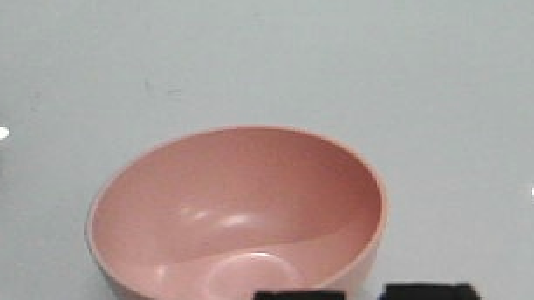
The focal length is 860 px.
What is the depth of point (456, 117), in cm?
56.1
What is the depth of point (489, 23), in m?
0.679
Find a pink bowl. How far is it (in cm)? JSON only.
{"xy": [239, 231], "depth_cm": 44.1}
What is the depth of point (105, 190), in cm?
39.1
